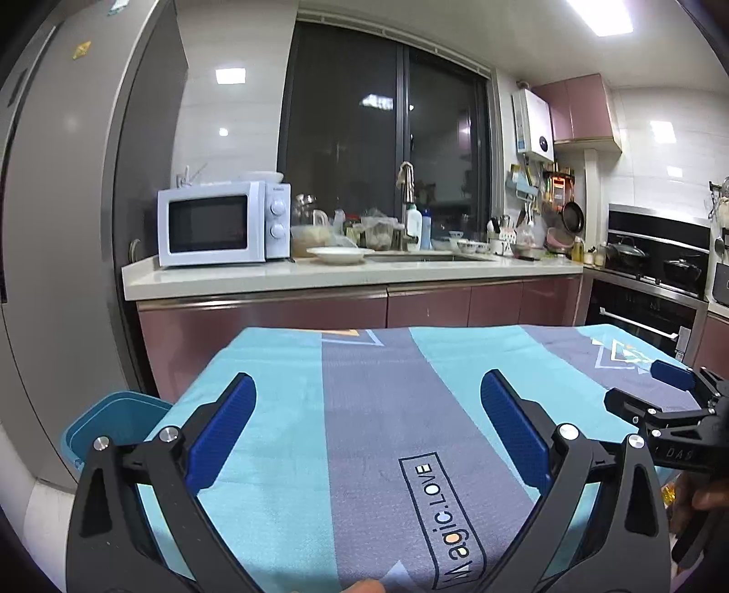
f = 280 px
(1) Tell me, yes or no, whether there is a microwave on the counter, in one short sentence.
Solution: Yes, there is a microwave on the counter.
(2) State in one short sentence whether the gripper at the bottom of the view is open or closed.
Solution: The gripper is open.
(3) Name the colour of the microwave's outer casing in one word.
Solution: White
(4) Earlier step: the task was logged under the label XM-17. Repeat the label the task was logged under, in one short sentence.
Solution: The task was logged under the label XM-17.
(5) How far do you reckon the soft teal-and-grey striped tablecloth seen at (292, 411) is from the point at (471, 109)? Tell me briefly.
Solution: Around 2269 mm, point to point.
